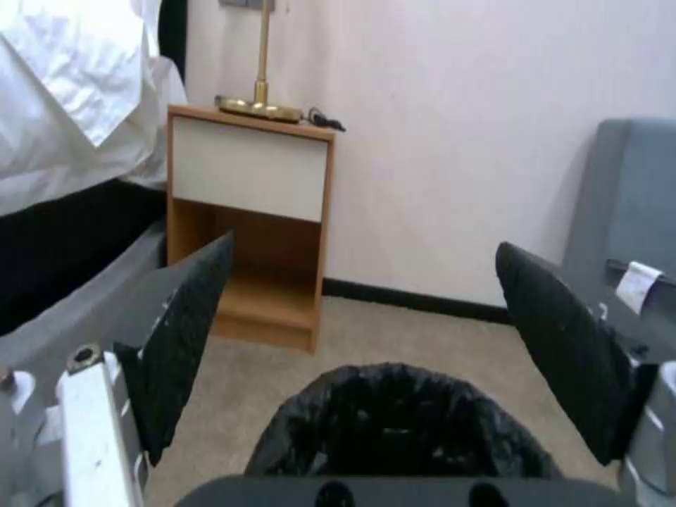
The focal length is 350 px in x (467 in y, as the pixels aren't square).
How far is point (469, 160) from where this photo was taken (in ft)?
3.761

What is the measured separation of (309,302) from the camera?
1.011 m

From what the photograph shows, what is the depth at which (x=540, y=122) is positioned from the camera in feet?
3.666

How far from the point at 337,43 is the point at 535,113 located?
66.2 cm

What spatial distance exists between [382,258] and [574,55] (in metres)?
0.769

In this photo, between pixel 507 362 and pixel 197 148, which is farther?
pixel 507 362

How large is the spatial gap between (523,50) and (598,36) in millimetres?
224

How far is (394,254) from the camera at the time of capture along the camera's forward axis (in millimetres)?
1208

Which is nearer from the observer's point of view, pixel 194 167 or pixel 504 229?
pixel 194 167

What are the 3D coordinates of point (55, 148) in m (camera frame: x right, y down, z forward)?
(-0.425, -0.114, 0.510)

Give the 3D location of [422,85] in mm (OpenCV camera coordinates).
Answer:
(269, -398, 1107)

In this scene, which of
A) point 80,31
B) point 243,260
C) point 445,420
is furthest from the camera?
point 243,260

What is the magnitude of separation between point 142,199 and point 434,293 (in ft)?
3.073

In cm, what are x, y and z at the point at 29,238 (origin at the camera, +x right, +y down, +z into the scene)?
(-46.4, -1.3, 51.1)

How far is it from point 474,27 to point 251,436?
1.070m

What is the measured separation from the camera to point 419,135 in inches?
44.73

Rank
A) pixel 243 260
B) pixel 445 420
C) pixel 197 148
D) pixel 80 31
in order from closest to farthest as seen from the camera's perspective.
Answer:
pixel 445 420
pixel 80 31
pixel 197 148
pixel 243 260

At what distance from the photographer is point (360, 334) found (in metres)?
1.046

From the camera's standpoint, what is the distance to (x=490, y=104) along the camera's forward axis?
3.649 ft

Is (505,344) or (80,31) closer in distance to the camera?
(80,31)

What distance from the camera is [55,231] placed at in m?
0.560

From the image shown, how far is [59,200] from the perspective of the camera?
56.4cm

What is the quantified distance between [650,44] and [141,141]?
1.433 meters
